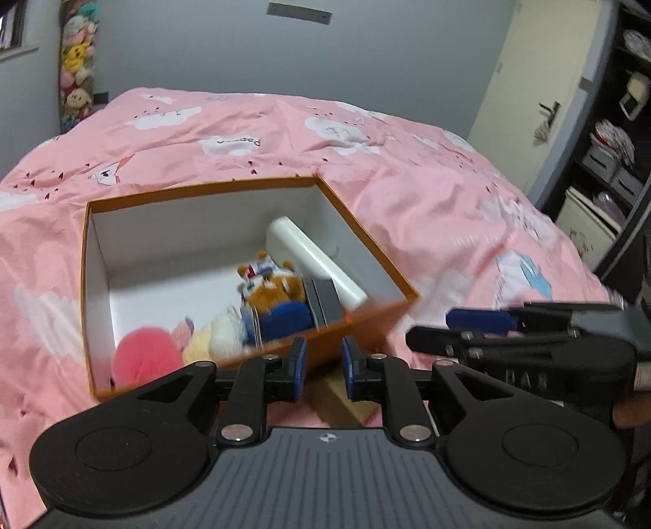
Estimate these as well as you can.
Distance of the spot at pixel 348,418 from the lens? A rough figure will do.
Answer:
It's 26 centimetres away.
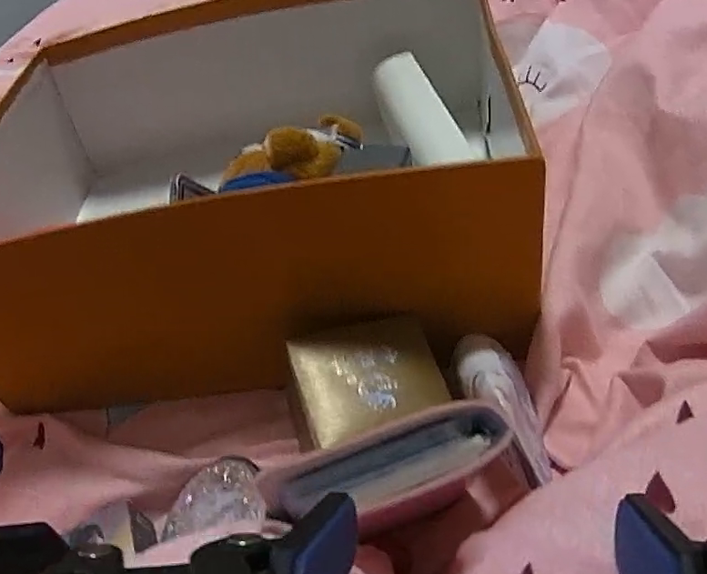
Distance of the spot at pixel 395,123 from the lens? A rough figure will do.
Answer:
It's 39 centimetres away.
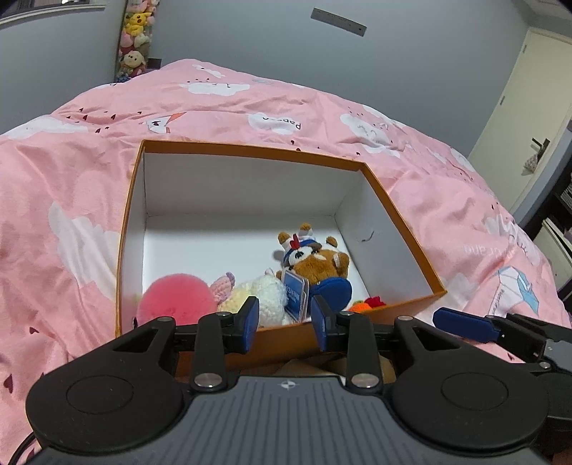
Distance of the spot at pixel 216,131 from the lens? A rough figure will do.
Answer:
It's 51 centimetres away.
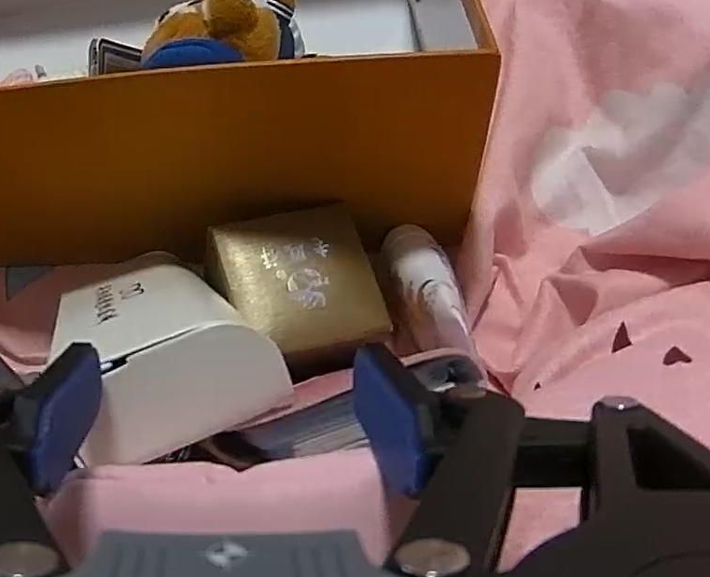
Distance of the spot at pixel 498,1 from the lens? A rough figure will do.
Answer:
It's 38 centimetres away.
